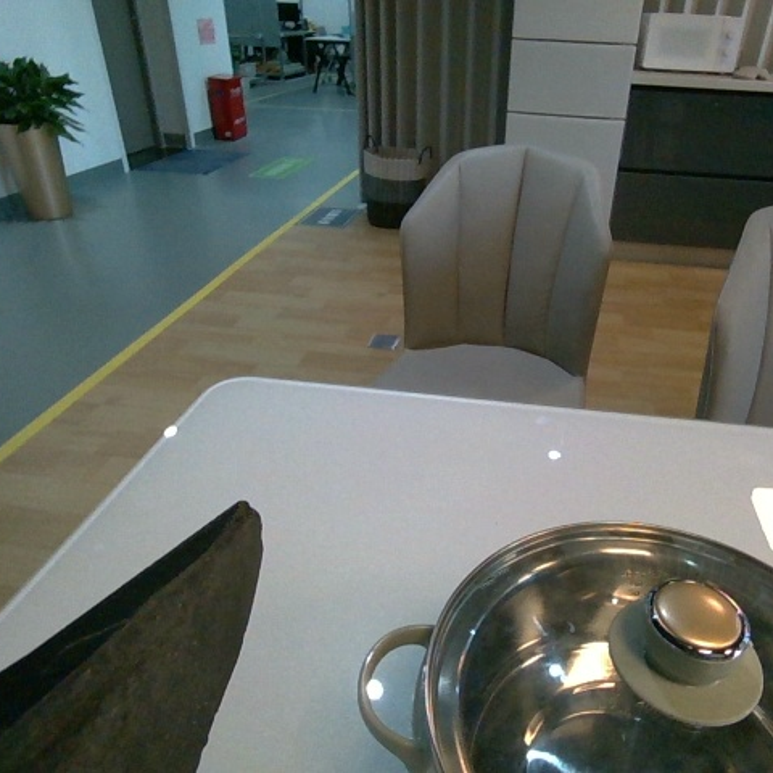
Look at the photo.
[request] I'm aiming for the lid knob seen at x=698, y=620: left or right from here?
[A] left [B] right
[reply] B
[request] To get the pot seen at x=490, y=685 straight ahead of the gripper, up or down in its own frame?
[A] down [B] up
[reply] A
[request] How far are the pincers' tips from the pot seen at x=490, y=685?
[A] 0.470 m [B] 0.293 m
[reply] B
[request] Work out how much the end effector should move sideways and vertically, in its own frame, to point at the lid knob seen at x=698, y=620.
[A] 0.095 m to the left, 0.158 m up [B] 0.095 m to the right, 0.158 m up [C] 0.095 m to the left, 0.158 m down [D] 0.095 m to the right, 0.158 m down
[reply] D
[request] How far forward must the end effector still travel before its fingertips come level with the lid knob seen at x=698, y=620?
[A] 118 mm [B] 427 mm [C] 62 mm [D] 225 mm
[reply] A
